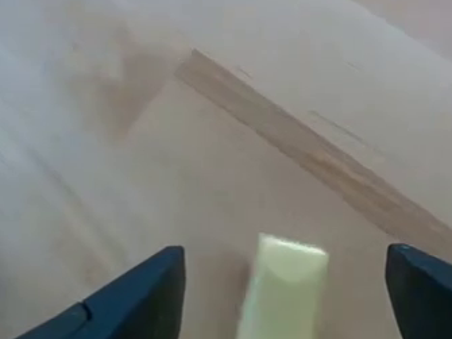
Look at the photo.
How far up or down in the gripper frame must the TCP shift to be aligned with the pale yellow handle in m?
0.015 m down
